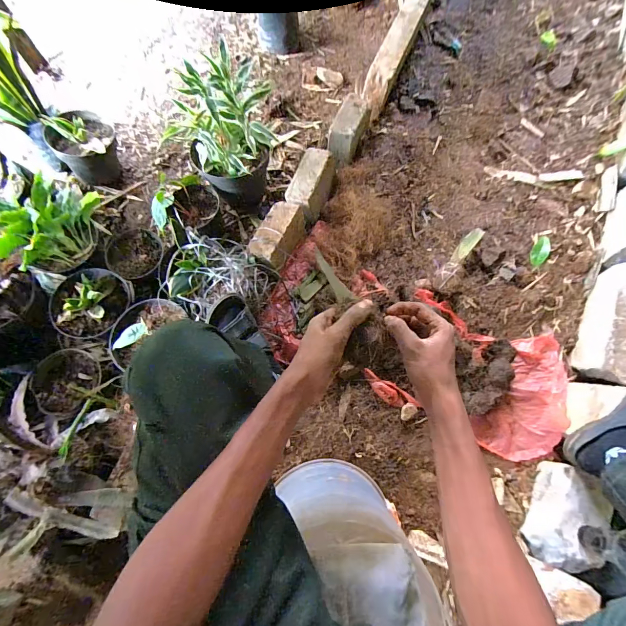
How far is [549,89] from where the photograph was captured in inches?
50.01

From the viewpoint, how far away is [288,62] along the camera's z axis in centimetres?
130.3

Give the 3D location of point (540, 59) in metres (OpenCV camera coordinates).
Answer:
(0.834, -0.930, 1.288)

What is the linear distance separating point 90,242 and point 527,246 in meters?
1.24

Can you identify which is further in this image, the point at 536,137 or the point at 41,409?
the point at 536,137

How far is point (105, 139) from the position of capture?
1.02 meters

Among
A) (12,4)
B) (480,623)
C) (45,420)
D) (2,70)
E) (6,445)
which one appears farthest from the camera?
(12,4)

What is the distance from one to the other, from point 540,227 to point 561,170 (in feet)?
0.81

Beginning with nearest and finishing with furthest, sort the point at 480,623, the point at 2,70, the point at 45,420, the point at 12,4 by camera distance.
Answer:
1. the point at 480,623
2. the point at 45,420
3. the point at 2,70
4. the point at 12,4

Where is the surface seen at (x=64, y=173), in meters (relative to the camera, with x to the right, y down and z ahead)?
(-0.792, -0.443, 1.119)

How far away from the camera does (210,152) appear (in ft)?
3.09

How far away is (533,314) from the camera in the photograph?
0.97 m

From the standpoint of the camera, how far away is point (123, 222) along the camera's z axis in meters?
1.08

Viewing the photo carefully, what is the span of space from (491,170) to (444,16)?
0.72 m

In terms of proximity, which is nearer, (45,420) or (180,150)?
(45,420)

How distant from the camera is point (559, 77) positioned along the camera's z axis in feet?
4.18

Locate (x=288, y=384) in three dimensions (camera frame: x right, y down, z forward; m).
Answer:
(-0.026, 0.075, 0.364)

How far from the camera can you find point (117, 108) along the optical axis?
1.22 meters

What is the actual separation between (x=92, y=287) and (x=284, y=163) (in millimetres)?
679

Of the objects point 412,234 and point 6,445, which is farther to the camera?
point 412,234

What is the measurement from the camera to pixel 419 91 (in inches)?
49.57

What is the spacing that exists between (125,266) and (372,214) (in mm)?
687

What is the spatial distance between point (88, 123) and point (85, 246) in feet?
1.25
